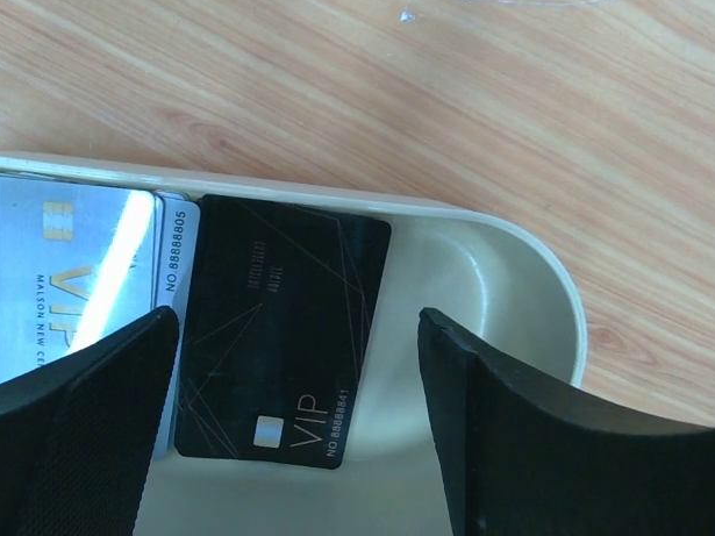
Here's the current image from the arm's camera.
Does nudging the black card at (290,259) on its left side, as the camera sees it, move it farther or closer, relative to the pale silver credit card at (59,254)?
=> farther
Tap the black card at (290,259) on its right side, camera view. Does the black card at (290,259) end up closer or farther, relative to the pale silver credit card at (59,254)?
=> closer
